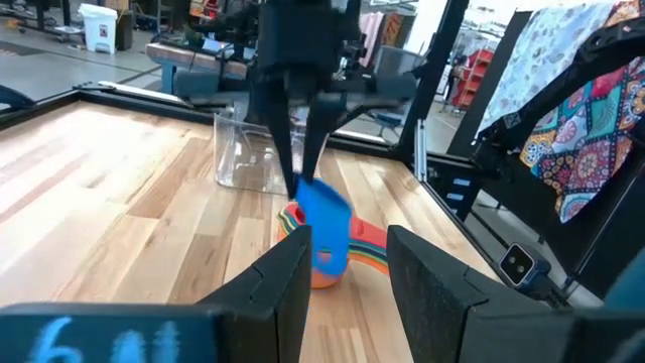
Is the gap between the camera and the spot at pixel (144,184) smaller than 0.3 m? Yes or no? no
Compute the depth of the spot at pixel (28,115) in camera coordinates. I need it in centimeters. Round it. 54 cm
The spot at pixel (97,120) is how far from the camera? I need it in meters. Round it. 0.60 m
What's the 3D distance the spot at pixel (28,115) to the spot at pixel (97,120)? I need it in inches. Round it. 4 in
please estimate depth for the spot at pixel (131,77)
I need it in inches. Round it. 162 in
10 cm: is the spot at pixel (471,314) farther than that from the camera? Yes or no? no
